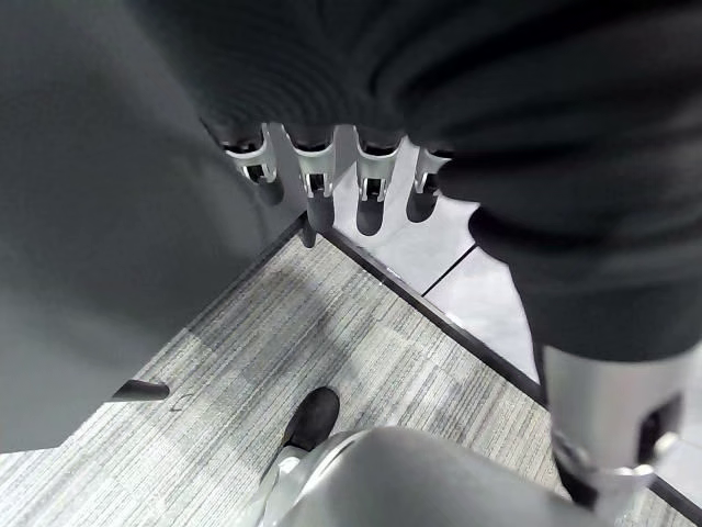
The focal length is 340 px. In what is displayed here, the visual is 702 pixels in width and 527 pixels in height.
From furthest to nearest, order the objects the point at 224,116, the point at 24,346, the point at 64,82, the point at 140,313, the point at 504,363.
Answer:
the point at 504,363, the point at 140,313, the point at 24,346, the point at 64,82, the point at 224,116

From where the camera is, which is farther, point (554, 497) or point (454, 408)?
point (454, 408)

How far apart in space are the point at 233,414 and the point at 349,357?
0.746 feet

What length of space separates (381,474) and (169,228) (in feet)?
0.709

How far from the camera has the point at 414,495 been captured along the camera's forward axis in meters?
0.118

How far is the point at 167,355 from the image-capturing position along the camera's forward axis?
615mm

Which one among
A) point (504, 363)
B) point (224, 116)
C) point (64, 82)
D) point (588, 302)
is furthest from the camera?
point (504, 363)

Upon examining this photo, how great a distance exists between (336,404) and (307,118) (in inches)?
23.12

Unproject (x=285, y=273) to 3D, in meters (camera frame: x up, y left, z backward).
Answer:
(0.020, 0.150, -0.712)

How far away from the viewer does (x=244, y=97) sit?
8.2 centimetres

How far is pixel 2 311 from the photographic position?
177mm

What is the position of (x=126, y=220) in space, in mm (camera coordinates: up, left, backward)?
(38, 140, -208)

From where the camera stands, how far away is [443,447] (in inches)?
5.50

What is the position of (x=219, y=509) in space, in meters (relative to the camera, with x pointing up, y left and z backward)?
(-0.357, 0.217, -0.542)

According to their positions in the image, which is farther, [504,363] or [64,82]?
[504,363]

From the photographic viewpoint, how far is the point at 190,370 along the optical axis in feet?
2.009

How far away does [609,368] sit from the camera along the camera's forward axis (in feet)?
0.205

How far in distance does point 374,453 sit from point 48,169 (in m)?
0.187

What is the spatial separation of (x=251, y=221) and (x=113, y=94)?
0.195 m

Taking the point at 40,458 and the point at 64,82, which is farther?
the point at 40,458

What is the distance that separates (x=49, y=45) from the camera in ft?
0.397

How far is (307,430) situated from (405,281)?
36.5cm

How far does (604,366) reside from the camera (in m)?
0.063
